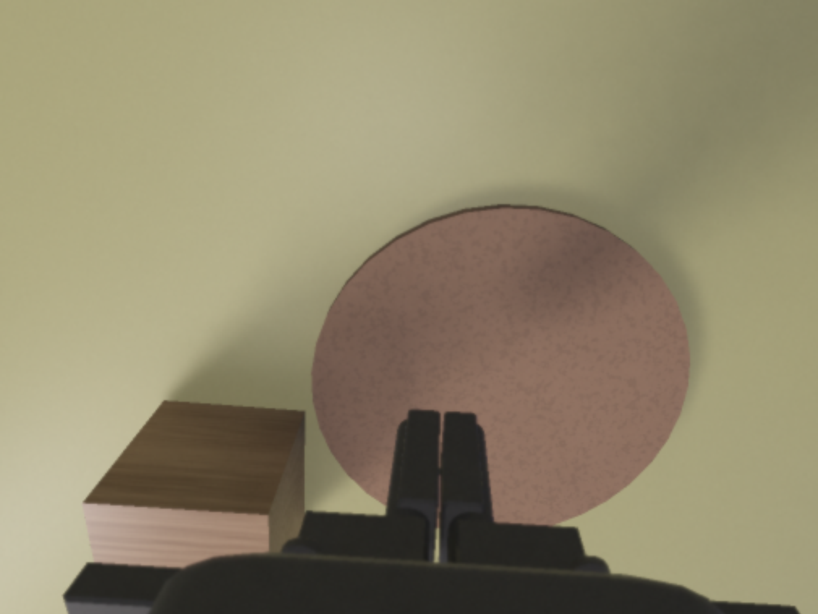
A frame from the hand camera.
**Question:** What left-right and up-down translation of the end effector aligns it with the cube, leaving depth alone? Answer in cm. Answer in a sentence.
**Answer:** The lateral and vertical move bringing the gripper in line with the cube is 5.1 cm to the left and 1.0 cm down.

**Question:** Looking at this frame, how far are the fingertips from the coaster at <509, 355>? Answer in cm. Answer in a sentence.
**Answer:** The separation between the fingertips and the coaster measures 3.0 cm.

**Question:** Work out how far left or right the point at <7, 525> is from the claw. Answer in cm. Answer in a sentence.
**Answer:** The side-to-side move that centers the gripper on the point at <7, 525> is 12.8 cm to the left.

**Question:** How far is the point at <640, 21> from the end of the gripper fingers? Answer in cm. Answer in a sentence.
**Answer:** The point at <640, 21> lies roughly 9.5 cm from the fingertips.

